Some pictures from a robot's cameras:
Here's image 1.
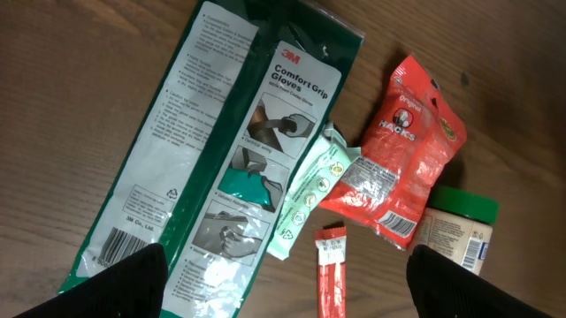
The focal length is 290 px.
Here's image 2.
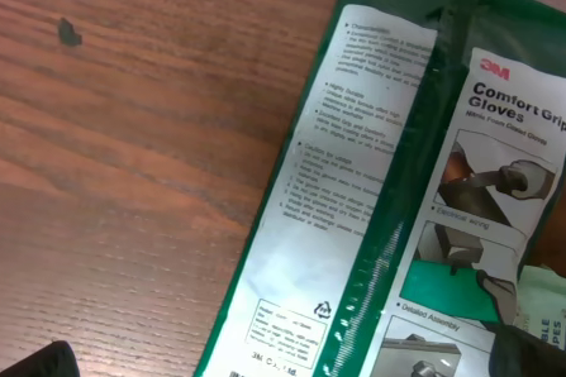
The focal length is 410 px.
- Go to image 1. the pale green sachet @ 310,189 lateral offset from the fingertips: 2.3 centimetres to the right
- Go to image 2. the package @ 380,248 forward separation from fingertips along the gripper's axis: 10.0 centimetres
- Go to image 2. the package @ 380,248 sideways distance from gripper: 5.0 centimetres to the right
